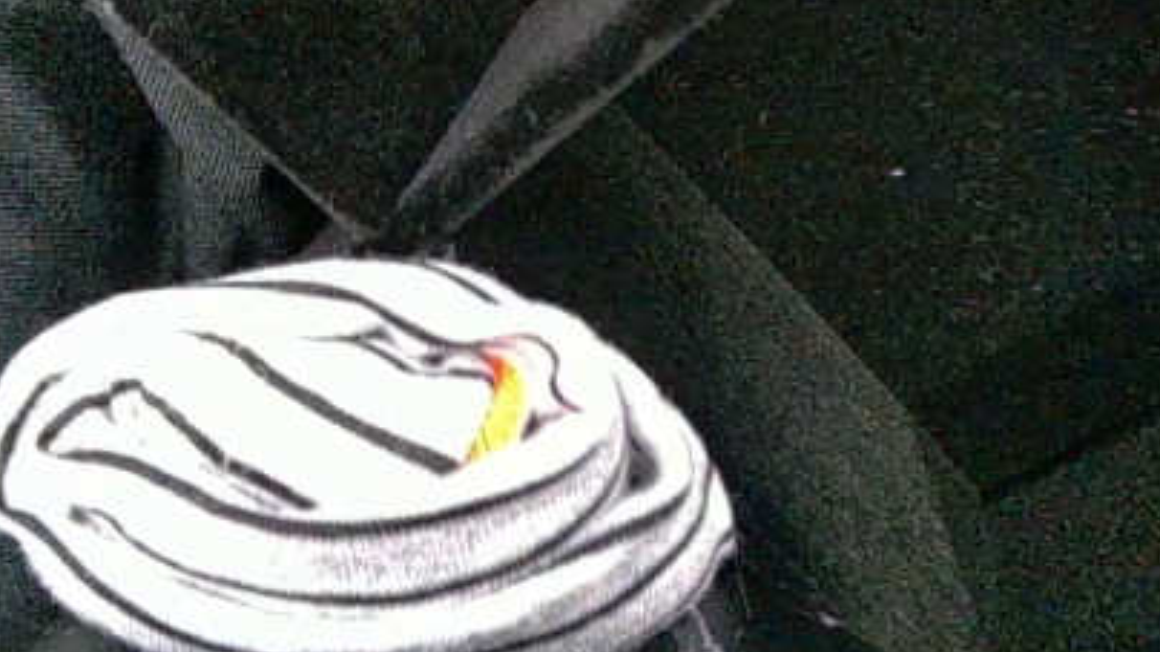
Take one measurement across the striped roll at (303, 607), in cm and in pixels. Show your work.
True size ~ 4.0 cm
Opposite edges: (61, 607), (693, 607)
Size in pixels = 693 - 61 = 632 px
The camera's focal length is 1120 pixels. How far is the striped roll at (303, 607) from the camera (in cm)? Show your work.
Distance from the camera = focal length * true size / size in pixels = 1120 * 4.0 / 632 = 7.1 cm
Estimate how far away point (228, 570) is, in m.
0.07
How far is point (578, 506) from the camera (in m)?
0.07
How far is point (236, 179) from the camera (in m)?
0.10
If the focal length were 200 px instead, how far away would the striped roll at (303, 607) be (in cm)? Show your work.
Distance from the camera = focal length * true size / size in pixels = 200 * 4.0 / 632 = 1.3 cm
